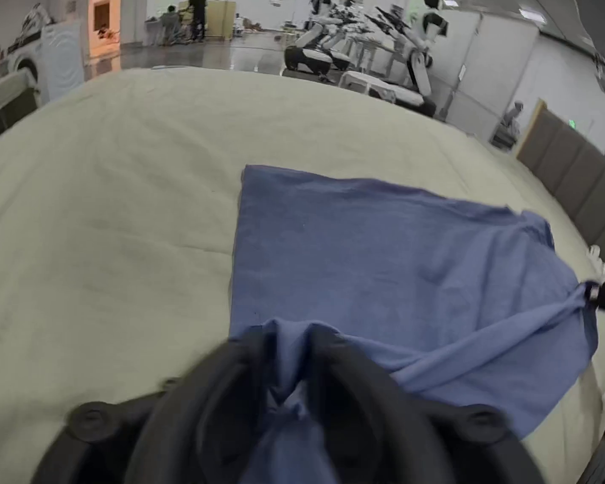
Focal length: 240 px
[request] Tell me the distance from the camera to pixel (225,26).
[reply] approximately 4669 mm
[request] Tell me the distance from the camera to pixel (242,331).
[reply] approximately 142 mm
[request] Tell me the distance from the camera to pixel (101,180).
[reply] approximately 199 mm
[request] Tell me the distance from the camera to pixel (363,311).
[reply] approximately 172 mm
[request] Tell me the distance from the camera to pixel (167,143).
[reply] approximately 269 mm
[request] Tell me the distance from the camera to pixel (176,95).
[reply] approximately 405 mm
